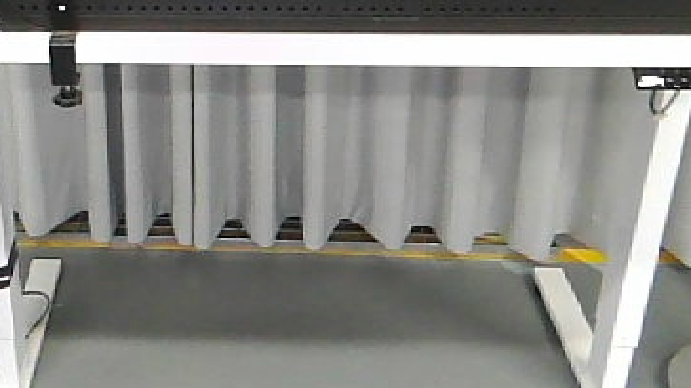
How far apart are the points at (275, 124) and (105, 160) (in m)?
0.362
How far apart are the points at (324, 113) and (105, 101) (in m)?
0.449
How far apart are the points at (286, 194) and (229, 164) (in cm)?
14.6
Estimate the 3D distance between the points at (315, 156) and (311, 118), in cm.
8.4
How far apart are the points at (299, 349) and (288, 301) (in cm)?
13.5
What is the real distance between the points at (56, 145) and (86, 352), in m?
0.442
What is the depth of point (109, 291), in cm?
198.2
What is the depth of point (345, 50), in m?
1.083
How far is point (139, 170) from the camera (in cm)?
195.9
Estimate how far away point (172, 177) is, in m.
2.049
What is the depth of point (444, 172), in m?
1.994
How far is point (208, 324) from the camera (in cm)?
186.7
